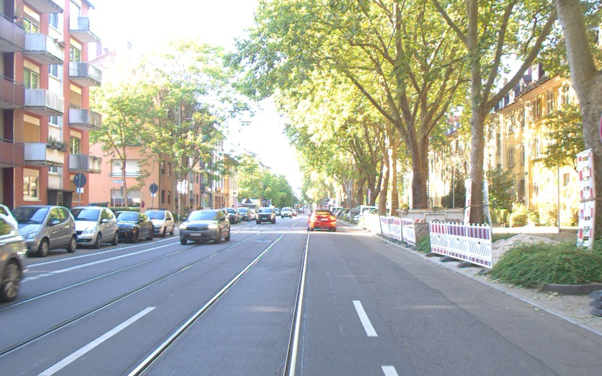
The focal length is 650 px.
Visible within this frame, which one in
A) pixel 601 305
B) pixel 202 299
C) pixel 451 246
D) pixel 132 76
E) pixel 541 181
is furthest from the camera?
pixel 132 76

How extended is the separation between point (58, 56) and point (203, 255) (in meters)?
20.2

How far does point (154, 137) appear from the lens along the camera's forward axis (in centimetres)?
6589

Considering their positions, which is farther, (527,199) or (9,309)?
(527,199)

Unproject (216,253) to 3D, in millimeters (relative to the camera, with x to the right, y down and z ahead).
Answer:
(-2909, 2149, 22455)

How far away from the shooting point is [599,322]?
8.79 m

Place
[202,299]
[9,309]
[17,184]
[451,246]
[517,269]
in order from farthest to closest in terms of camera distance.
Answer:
[17,184] > [451,246] > [517,269] > [202,299] > [9,309]

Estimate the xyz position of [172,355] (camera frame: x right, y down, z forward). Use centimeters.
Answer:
(-136, 170, 693)

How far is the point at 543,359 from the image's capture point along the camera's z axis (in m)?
6.71

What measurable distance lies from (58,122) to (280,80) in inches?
574

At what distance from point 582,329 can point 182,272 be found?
966 cm

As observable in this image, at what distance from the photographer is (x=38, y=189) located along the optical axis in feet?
121

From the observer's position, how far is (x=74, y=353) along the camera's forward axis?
22.7 feet

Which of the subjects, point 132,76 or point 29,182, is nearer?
point 29,182

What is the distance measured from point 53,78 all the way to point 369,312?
3487 cm

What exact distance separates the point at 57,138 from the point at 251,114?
2875cm

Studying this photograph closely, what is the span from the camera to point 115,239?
28.3 m

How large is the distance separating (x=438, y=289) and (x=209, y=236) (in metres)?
17.0

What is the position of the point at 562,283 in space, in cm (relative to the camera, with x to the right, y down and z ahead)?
(480, 166, 1171)

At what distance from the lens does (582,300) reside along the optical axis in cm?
1071

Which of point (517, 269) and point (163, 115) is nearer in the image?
point (517, 269)

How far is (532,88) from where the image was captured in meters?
49.2

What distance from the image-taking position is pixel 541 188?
4879 cm
